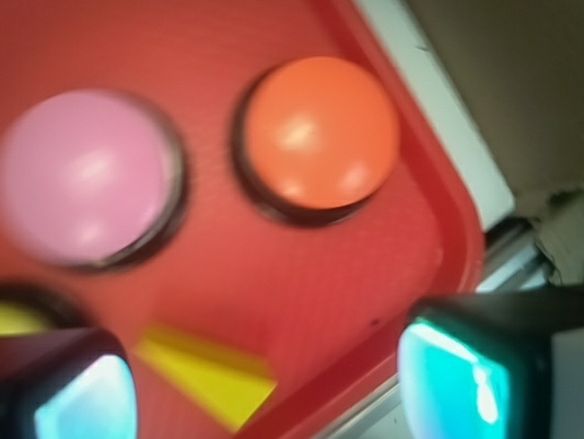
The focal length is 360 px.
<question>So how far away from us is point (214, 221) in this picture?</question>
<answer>189 mm</answer>
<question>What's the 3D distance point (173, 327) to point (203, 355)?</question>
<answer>26 mm</answer>
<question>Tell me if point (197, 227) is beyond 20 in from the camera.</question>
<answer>no</answer>
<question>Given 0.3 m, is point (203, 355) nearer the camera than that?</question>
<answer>yes</answer>
